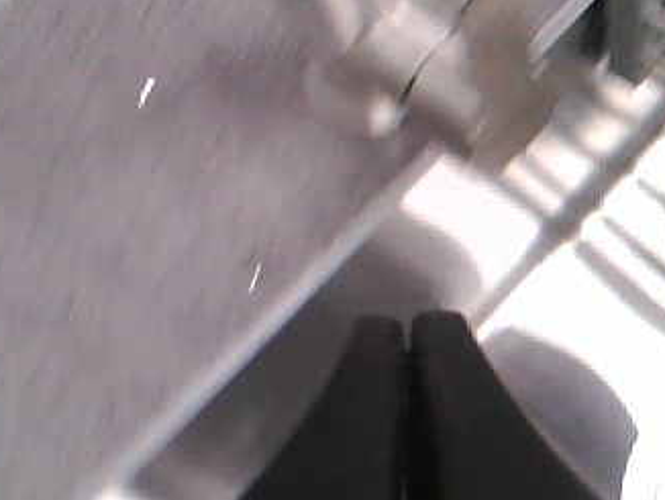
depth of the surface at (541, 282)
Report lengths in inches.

19.1 in

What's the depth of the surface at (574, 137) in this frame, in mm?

468 mm

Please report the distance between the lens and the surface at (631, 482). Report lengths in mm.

470 mm

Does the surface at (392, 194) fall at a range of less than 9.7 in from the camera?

no

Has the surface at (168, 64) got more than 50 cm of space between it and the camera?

no

